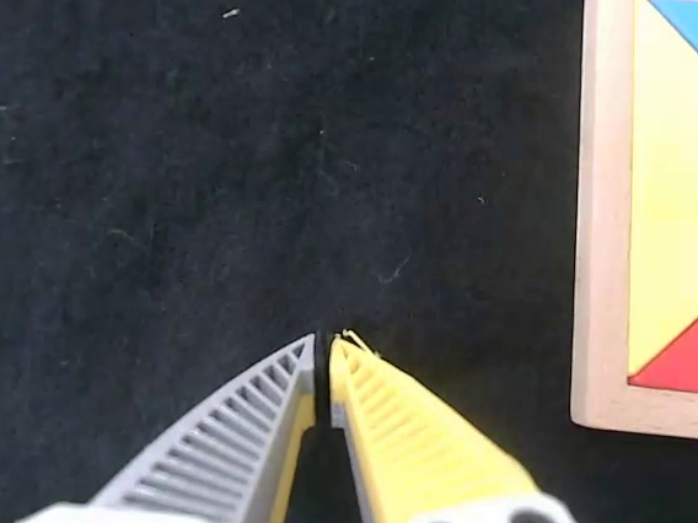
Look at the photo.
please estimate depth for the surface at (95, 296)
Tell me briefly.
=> The depth of the surface at (95, 296) is 14 centimeters.
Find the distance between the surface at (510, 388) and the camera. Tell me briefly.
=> The surface at (510, 388) sits 14 centimeters from the camera.
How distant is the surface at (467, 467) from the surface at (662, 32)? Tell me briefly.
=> As the crow flies, the surface at (662, 32) to the surface at (467, 467) is 12 centimeters.
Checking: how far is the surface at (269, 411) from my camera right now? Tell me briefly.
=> The camera sees the surface at (269, 411) at a depth of 10 centimeters.
